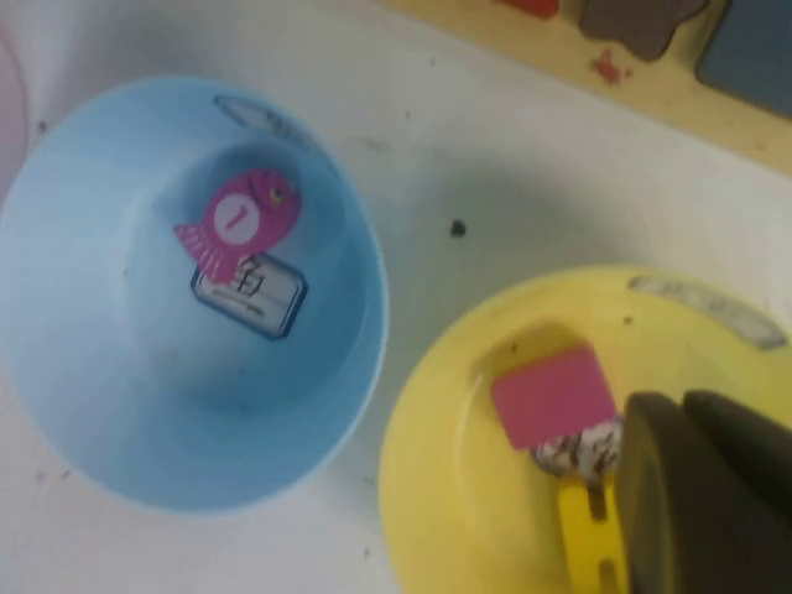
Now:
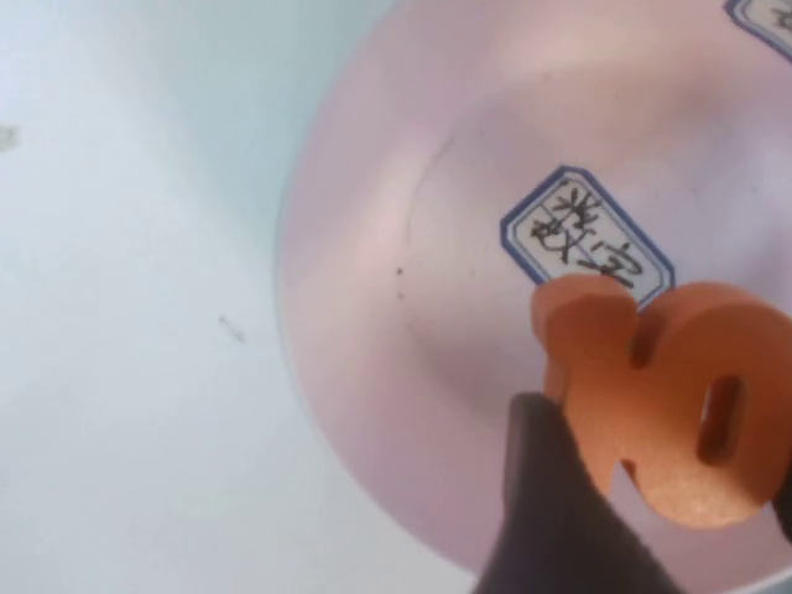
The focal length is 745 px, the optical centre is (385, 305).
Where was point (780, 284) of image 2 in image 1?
[24, 82]
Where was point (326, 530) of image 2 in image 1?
out of view
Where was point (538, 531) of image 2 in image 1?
on the gripper
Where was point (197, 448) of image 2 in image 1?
out of view
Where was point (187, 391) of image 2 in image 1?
out of view
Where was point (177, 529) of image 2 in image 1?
out of view
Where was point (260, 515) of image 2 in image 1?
out of view
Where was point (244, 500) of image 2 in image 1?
out of view
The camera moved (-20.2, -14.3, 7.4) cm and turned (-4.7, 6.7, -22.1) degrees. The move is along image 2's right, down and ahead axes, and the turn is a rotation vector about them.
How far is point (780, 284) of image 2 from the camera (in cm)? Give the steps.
Match in image 1: (24, 82)
Lens distortion: small
Without the rotation = (24, 82) rotated by (4.7, -6.7, 22.1) degrees = (33, -152)
Shift in x = 33 - 780 = -747 px
Pixels from centre = 33 - 385 = -352 px
Depth = (focal length * move right - pixels from centre * move ahead) / shift = (745 * (-20.2) - (-352) * 7.4) / (-747) = (-15049 - (-2604.8)) / (-747) = -12444.2 / (-747) = 16.7 cm
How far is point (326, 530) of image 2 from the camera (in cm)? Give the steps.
Match in image 1: out of view, so can't triangulate
Estimated depth ~ 20.2 cm
